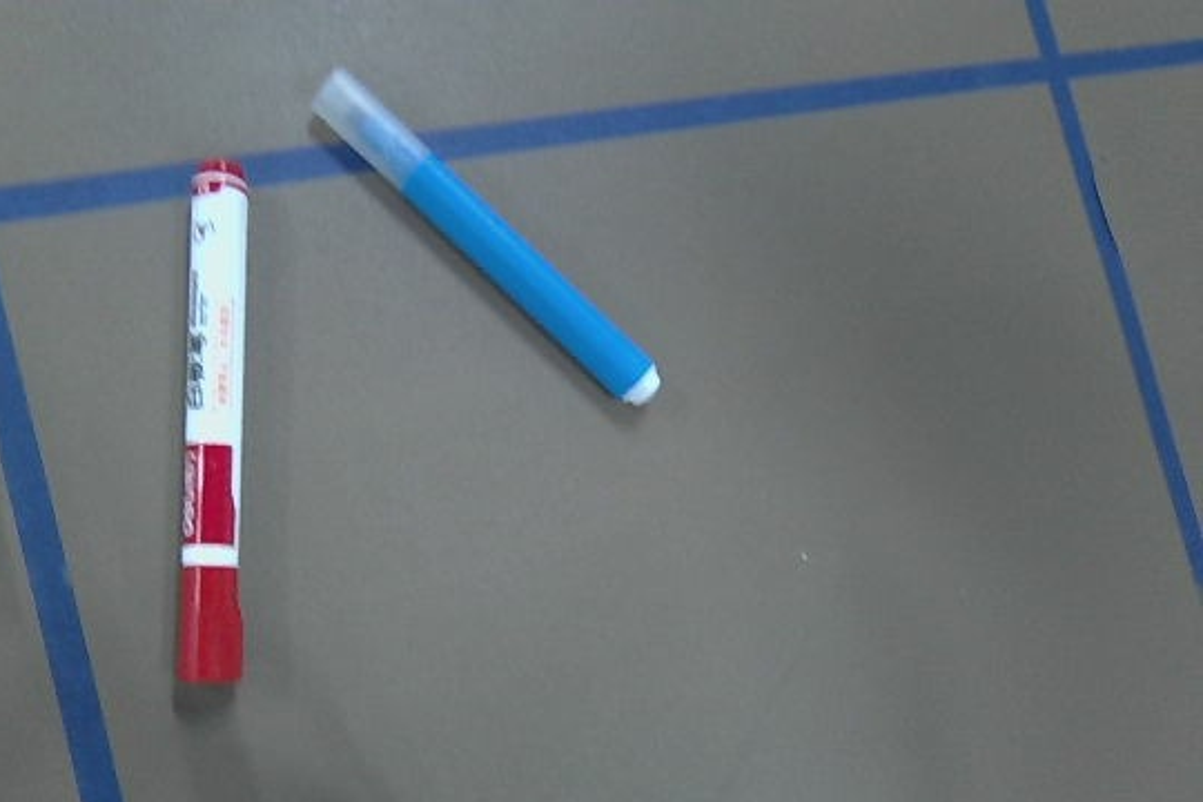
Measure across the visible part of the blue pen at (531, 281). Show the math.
Real size ≈ 13.6 cm
Endpoints: (323, 82), (652, 396)
Size in pixels = √((652 - 323)² + (396 - 82)²) = 455 px
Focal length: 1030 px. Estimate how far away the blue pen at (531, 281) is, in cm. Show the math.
Distance from the camera = focal length × real size / size in pixels = 1030 × 13.6 / 455 = 30.8 cm
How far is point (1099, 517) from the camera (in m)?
0.383
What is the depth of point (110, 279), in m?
0.292
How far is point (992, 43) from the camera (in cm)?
39.4
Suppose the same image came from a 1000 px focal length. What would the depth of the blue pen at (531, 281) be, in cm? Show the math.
Distance from the camera = focal length × real size / size in pixels = 1000 × 13.6 / 455 = 29.9 cm
